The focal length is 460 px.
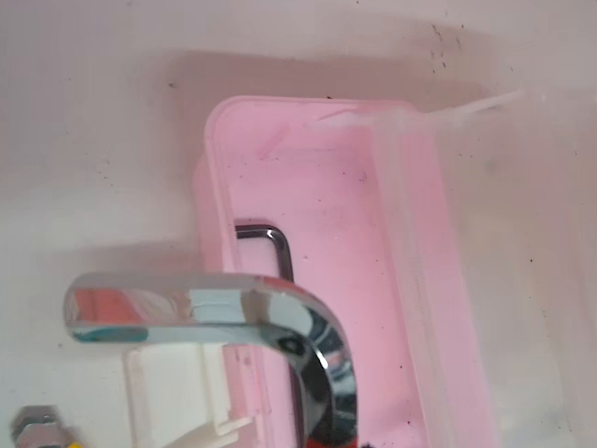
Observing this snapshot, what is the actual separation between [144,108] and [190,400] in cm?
17.4

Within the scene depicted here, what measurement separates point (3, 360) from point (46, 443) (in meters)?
0.045

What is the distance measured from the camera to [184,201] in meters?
0.296

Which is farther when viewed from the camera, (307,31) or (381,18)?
(381,18)

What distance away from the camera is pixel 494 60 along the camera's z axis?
0.461m

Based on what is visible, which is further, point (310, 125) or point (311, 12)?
point (311, 12)

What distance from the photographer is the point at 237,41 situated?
33.5 centimetres

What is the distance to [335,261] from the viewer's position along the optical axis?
33.2 cm

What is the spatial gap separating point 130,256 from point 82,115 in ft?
0.275

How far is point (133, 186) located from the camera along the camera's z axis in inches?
11.19

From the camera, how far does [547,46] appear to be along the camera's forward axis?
0.508 m

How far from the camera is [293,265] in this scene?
12.45 inches

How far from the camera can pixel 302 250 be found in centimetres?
32.2

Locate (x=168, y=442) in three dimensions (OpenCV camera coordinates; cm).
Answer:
(-5.5, 8.7, 20.0)

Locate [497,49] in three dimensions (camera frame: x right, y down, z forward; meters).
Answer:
(0.208, -0.170, 0.466)

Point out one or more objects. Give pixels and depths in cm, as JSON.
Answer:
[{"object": "red-sleeved hex key", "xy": [200, 307], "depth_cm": 8.1}]

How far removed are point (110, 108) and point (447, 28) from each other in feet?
1.055

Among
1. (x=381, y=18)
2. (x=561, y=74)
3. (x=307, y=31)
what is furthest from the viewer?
(x=561, y=74)
